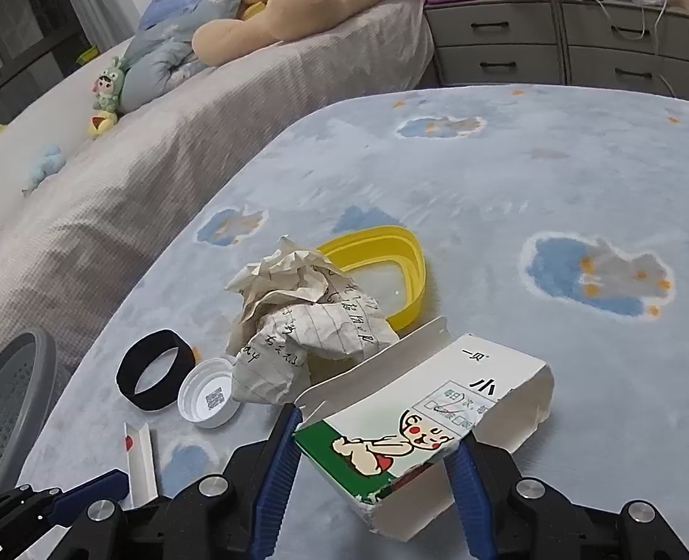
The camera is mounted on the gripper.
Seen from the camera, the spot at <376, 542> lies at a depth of 12 centimeters.
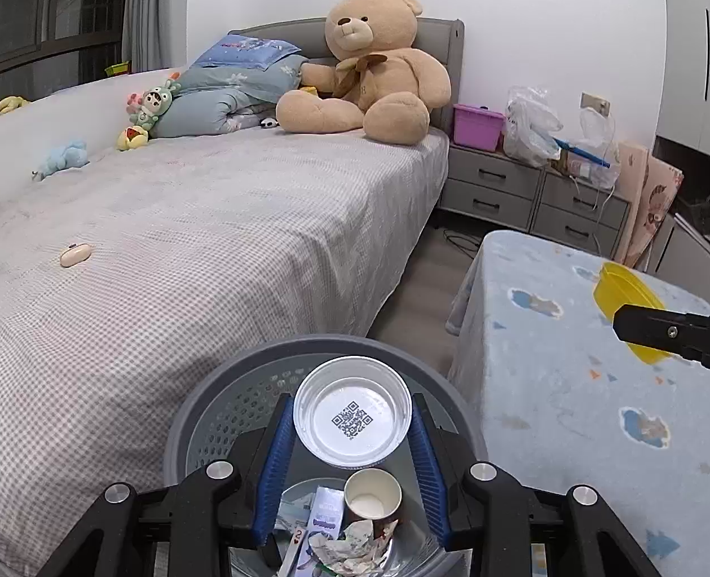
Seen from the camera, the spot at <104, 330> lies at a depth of 27 centimeters.
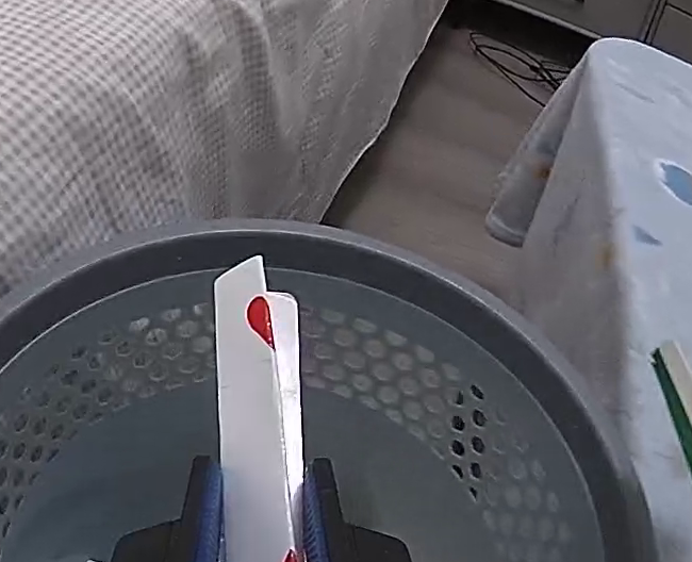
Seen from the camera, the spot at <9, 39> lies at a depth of 26 centimeters.
